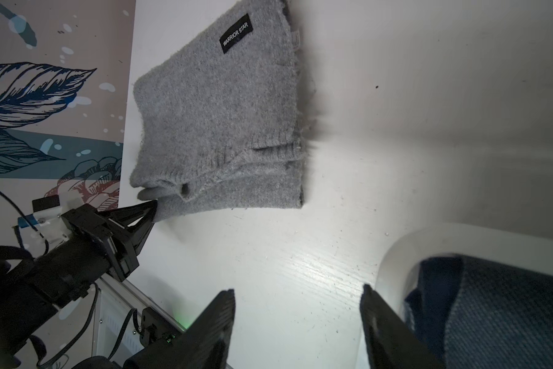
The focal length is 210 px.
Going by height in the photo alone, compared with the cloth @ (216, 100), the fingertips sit lower.
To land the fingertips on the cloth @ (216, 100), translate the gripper 10.1 cm to the left, 5.8 cm up and 21.0 cm forward.
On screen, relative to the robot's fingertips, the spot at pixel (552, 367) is lower.
